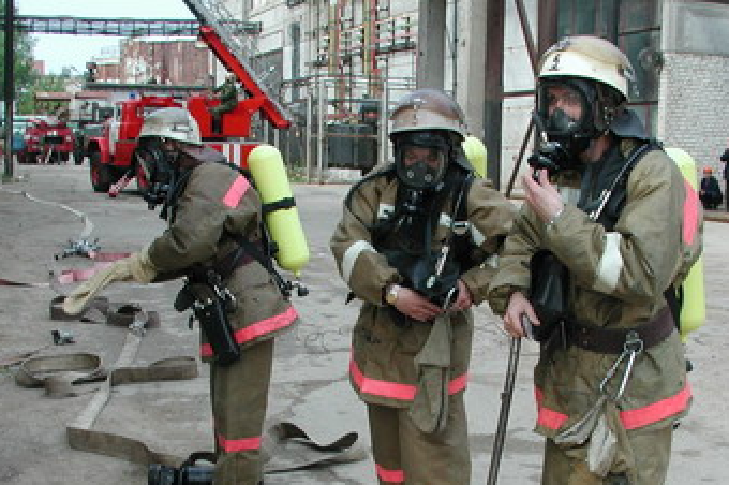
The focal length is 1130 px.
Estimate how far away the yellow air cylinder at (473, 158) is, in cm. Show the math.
Edge pixels: (469, 134), (485, 178)
Real span ≈ 17.4 cm
Span in the image = √((485 - 469)² + (178 - 134)²) = 47 px
Distance from the camera = focal length · real span / span in the image = 1130 · 17.4 / 47 = 418.3 cm
